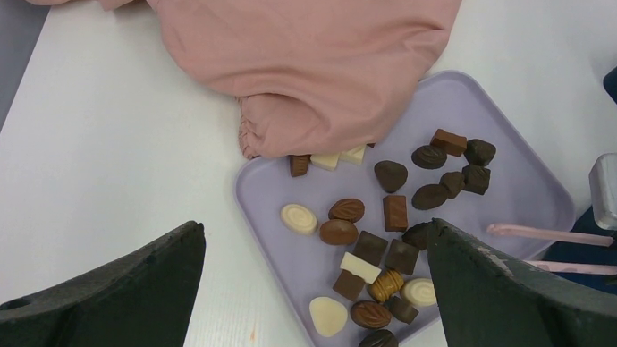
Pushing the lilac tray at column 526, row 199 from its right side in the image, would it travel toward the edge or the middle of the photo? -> the middle
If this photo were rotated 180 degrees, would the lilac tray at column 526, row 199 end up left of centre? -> yes
